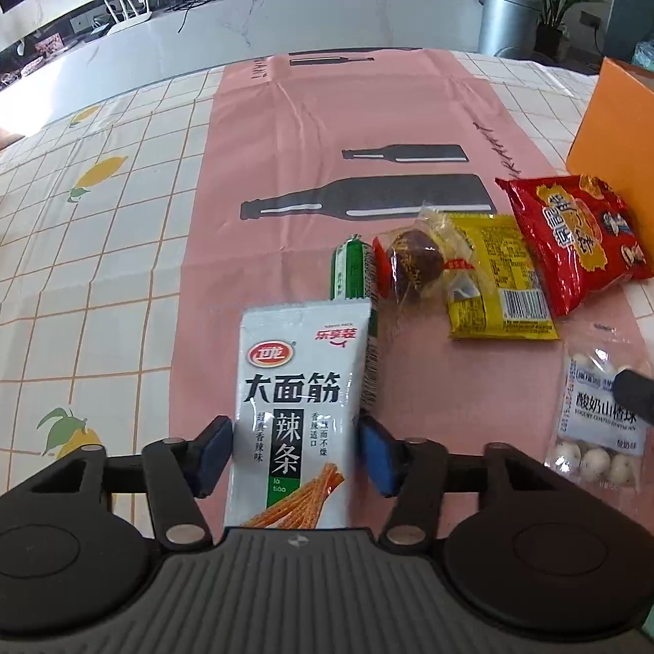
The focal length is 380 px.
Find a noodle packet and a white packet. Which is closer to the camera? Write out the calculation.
Noodle packet: pixel (509, 307), depth: about 17.5 cm
White packet: pixel (302, 355), depth: about 14.0 cm
Compare the depths: 14.0 < 17.5
Closer: white packet
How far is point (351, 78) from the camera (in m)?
0.321
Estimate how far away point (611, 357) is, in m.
0.164
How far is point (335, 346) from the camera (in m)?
0.139
